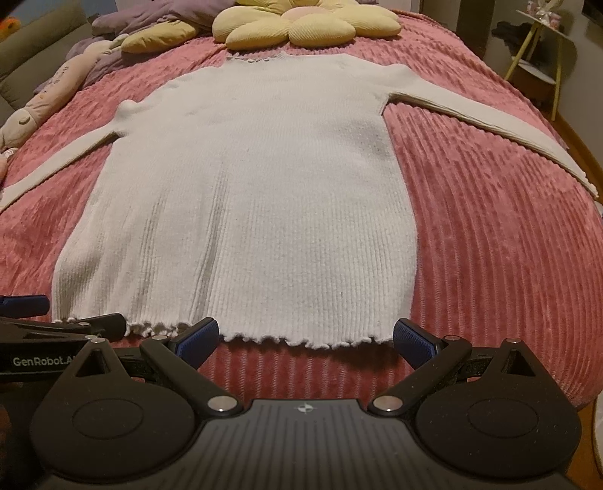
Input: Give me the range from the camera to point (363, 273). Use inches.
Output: Around 8.2 in.
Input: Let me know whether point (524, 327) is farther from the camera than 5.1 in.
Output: Yes.
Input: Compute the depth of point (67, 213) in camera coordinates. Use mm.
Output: I'd say 296 mm.
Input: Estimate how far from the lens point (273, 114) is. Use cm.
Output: Looks like 33.5 cm.
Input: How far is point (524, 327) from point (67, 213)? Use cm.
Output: The distance is about 56.1 cm.
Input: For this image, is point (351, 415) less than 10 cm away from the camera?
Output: Yes.
